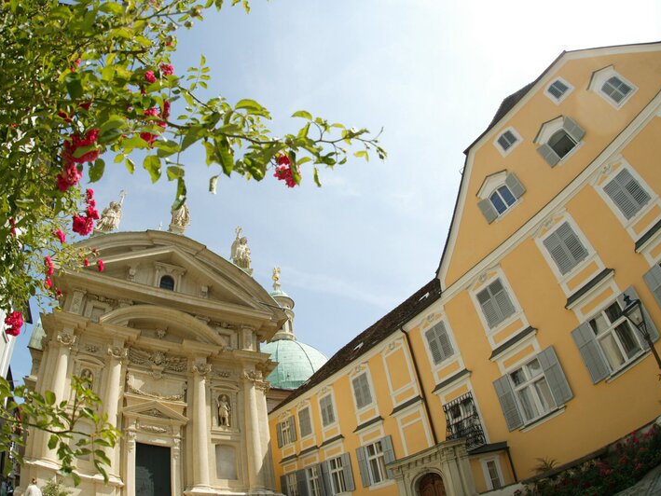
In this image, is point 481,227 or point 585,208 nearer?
point 585,208

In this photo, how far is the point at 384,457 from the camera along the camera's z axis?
2243 cm

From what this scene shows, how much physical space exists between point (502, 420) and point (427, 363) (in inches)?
169

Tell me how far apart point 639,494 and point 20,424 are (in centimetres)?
1199

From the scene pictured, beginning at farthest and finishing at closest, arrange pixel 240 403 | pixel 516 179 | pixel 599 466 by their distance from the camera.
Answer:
pixel 240 403
pixel 516 179
pixel 599 466

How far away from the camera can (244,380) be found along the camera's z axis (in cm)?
2499

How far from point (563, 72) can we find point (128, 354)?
21648mm

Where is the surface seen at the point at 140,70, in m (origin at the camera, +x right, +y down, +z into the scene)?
(-1.68, -1.56, 4.45)

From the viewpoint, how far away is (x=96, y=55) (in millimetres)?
4666

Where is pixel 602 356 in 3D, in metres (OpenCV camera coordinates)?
(8.30, 3.32, 15.72)

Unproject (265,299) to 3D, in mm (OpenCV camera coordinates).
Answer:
(-3549, 2812, 27523)

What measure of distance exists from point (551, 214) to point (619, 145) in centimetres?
309

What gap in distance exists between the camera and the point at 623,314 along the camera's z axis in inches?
550

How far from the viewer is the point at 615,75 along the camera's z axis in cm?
1803

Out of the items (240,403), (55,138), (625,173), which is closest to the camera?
(55,138)

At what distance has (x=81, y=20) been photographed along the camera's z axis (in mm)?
4021

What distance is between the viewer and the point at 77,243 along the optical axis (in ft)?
76.4

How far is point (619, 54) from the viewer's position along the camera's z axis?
1821 cm

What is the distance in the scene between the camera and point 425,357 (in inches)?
869

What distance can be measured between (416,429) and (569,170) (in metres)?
11.9

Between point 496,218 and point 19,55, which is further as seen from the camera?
point 496,218

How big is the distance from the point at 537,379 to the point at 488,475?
3.72 m

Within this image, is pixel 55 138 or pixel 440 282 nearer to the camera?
pixel 55 138
